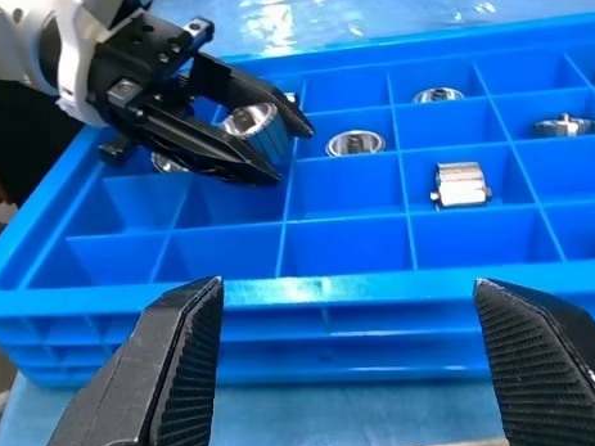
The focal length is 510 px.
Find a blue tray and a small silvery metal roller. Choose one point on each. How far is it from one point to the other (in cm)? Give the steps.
Blue tray: pixel (364, 234), depth ≈ 22.4 cm
Small silvery metal roller: pixel (258, 125), depth ≈ 24.3 cm
Gap in the image plane ≈ 7.1 cm
Depth gap = 24.3 − 22.4 = 1.9 cm
Straight-line distance = √(gap in the image plane² + depth gap²) = √(7.1² + 1.9²) = 7.3 cm
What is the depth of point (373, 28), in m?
0.506
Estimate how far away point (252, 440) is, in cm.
19.9
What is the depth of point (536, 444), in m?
0.078
